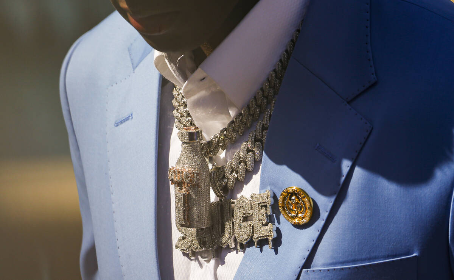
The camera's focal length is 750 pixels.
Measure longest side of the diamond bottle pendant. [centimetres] 8.9 cm
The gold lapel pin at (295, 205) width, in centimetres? 3.3 cm
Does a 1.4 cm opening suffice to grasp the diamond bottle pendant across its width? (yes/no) no
